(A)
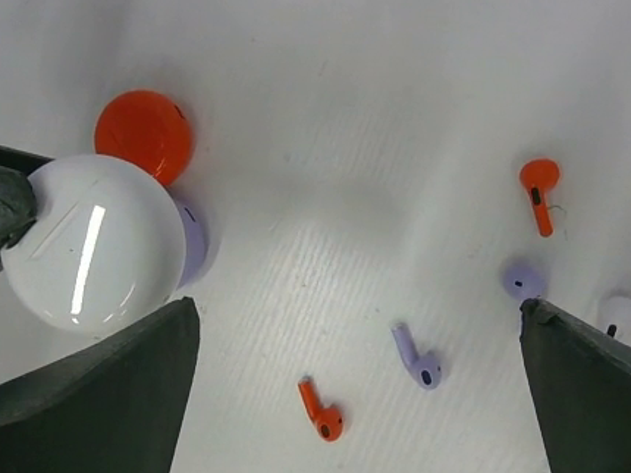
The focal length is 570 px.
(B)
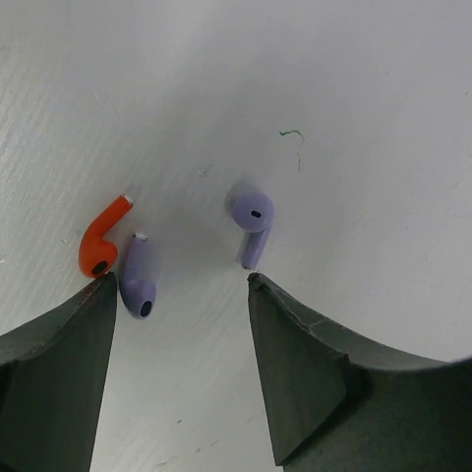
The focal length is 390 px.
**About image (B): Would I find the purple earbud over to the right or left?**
left

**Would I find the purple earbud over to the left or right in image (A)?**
right

